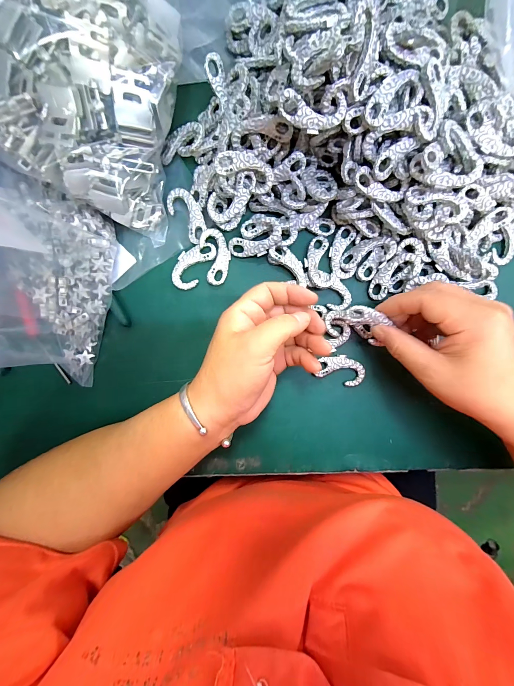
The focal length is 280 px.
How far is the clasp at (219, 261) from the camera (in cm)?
25.6
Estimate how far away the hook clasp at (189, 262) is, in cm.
25.7
